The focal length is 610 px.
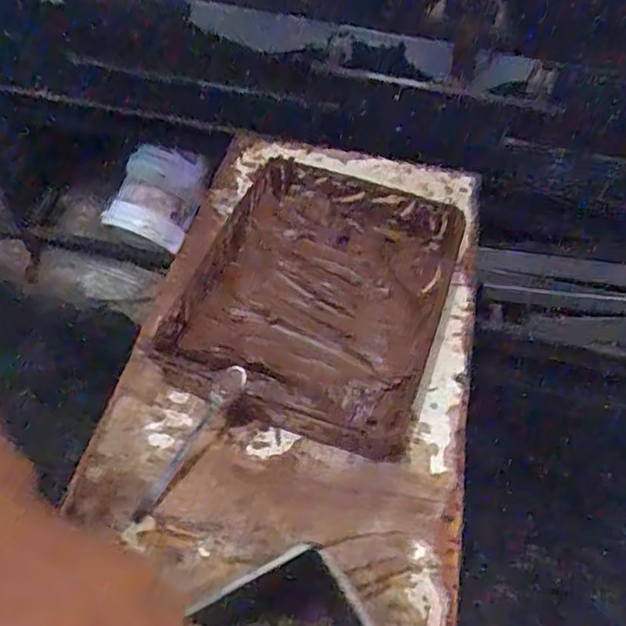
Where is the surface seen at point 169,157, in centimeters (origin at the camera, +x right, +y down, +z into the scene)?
(-33.7, -36.6, 143.2)

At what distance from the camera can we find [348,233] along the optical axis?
788 millimetres

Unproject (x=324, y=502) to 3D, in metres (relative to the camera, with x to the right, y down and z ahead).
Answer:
(0.011, 0.191, 0.612)

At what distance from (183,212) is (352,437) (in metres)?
1.016

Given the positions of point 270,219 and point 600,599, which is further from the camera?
point 270,219

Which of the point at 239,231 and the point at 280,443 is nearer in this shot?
the point at 280,443

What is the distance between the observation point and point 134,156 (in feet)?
4.917

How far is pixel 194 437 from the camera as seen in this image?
2.106 ft

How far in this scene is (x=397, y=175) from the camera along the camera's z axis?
2.937 ft

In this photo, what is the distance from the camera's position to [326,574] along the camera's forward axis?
0.339 meters

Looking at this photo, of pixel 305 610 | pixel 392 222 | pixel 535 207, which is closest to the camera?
pixel 305 610

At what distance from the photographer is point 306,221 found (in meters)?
0.820

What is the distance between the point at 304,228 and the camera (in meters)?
0.807

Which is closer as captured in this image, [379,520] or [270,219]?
[379,520]

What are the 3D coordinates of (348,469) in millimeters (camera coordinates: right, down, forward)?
(37, 163, 633)

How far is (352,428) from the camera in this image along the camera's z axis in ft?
2.104

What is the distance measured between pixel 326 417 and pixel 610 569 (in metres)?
0.324

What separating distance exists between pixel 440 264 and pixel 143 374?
15.86 inches

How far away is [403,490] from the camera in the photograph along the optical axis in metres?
0.621

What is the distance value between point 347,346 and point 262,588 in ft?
1.256

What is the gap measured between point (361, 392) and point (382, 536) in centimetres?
14.9

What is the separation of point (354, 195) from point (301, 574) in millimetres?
547

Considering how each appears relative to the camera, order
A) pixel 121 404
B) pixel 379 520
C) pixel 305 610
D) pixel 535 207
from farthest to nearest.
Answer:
1. pixel 535 207
2. pixel 121 404
3. pixel 379 520
4. pixel 305 610
